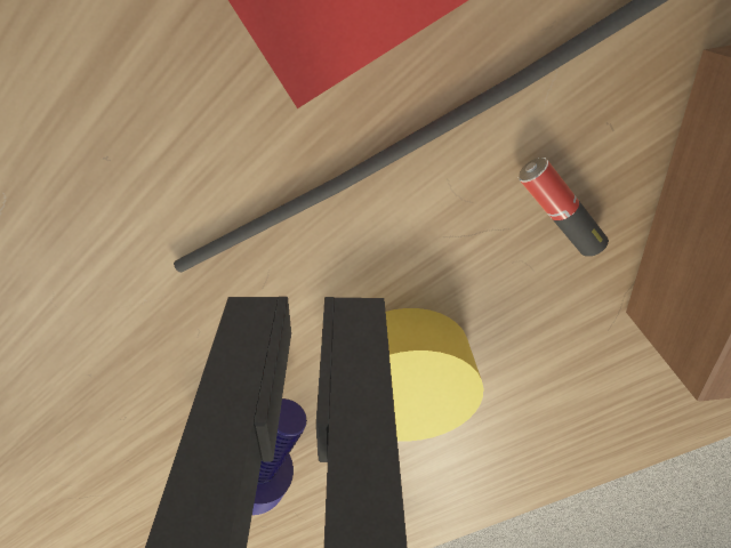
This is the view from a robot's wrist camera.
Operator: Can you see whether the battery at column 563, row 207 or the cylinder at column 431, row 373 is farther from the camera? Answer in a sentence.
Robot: The cylinder is further away.
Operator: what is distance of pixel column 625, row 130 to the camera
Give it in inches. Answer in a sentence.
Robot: The camera is 5.9 in from pixel column 625, row 130.
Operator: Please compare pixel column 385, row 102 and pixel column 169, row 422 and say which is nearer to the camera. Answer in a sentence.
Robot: I'd say pixel column 385, row 102.
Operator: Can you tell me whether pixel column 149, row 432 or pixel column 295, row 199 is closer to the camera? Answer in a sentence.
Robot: It's pixel column 295, row 199.
